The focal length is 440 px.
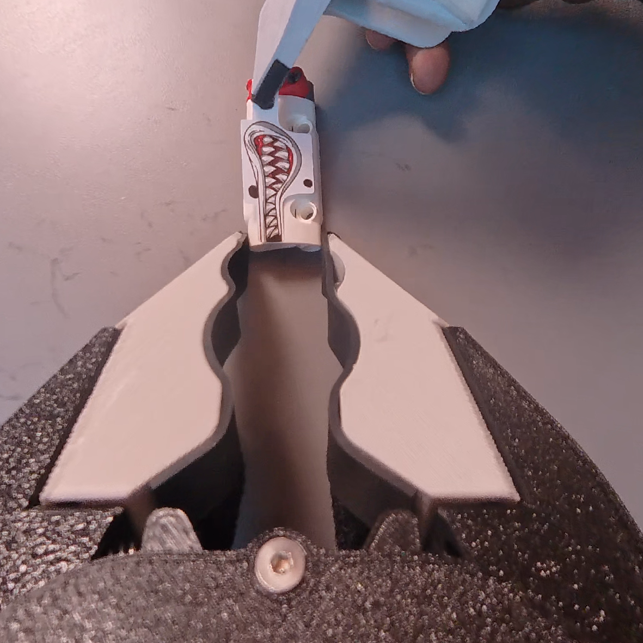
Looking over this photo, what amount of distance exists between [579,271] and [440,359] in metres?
0.11

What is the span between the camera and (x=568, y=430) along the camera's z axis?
0.16m

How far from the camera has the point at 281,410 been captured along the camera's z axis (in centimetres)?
14.6

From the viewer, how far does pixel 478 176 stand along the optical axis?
0.17 metres

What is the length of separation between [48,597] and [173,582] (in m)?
0.01

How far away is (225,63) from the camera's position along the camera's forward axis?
0.525 ft

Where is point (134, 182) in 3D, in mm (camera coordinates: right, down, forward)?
(-66, -50, 148)

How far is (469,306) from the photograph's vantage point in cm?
16.2

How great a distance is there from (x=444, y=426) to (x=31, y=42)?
19.1 centimetres

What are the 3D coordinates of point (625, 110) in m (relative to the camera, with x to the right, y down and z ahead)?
(0.128, -0.090, 0.186)

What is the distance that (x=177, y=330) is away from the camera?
93 mm

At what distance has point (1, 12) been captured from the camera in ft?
0.48

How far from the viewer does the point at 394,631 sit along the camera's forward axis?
50 mm

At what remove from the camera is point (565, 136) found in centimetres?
18.0

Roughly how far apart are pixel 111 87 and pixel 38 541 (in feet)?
0.51

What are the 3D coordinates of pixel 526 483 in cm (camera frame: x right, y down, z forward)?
(3.0, 2.4, 7.0)
